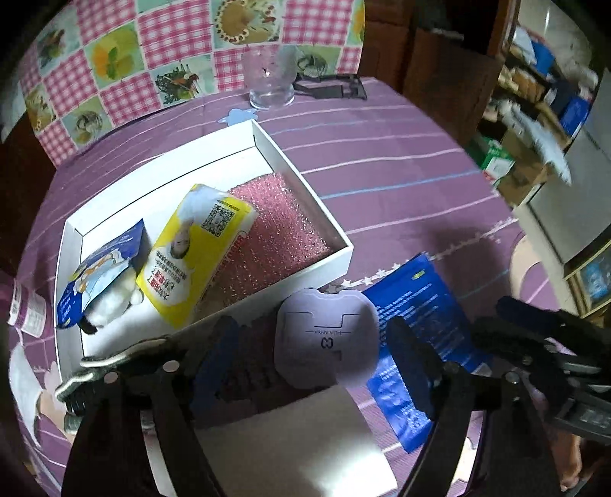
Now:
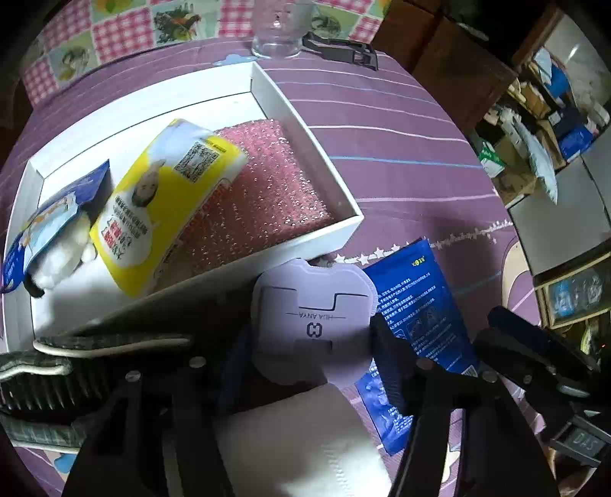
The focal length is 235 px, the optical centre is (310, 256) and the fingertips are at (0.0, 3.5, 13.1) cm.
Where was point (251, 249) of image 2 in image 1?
[269, 283]
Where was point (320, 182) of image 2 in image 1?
[320, 222]
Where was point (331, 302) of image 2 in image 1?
[339, 321]
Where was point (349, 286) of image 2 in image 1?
[353, 308]
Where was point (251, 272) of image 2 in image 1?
[272, 301]
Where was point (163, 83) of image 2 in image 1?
[178, 150]
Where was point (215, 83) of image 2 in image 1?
[223, 143]
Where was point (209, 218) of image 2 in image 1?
[233, 263]
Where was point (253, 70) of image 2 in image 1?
[253, 127]
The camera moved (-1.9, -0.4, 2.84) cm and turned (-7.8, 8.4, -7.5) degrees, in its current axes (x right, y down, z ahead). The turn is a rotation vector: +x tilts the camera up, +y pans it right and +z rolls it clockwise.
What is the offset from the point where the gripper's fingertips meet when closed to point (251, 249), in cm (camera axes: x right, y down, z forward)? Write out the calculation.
In image 1: (269, 283)
Lens distortion: small
With the camera's turn undone = (269, 283) rotated by (7.8, -8.4, 7.5) degrees = (231, 243)
Shift in x = 231 - 251 = -20 px
Pixels from centre = 231 - 310 = -79 px
Depth = (focal length * move right - pixels from centre * move ahead) / shift = (235 * (-1.9) - (-79) * 2.84) / (-20) = (-446.5 - (-224.36)) / (-20) = -222.14 / (-20) = 11.1 cm
Right of the camera = (x - centre x) * depth / focal length = (251 - 310) * 11.1 / 235 = -2.8 cm
Down from the camera = (y - centre y) * depth / focal length = (249 - 256) * 11.1 / 235 = -0.3 cm
Offset = (right, down, depth) - fingertips = (-2.8, -0.3, 11.1) - (0.0, 3.5, 13.1) = (-2.8, -3.8, -2.0) cm
Is that point where the fingertips would close? no
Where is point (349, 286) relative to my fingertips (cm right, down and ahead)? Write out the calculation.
In image 1: (353, 308)
Lens distortion: small
With the camera's turn undone = (353, 308) rotated by (7.8, -8.4, 7.5) degrees = (313, 278)
Shift in x = 313 - 349 = -36 px
Pixels from centre = 313 - 310 = 3 px
Depth = (focal length * move right - pixels from centre * move ahead) / shift = (235 * (-1.9) - 3 * 2.84) / (-36) = (-446.5 - 8.52) / (-36) = -455.02 / (-36) = 12.6 cm
Right of the camera = (x - centre x) * depth / focal length = (349 - 310) * 12.6 / 235 = 2.1 cm
Down from the camera = (y - centre y) * depth / focal length = (286 - 256) * 12.6 / 235 = 1.6 cm
Offset = (right, down, depth) - fingertips = (2.1, 1.6, 12.6) - (0.0, 3.5, 13.1) = (2.1, -1.9, -0.5) cm
Is that point where the fingertips would close? no
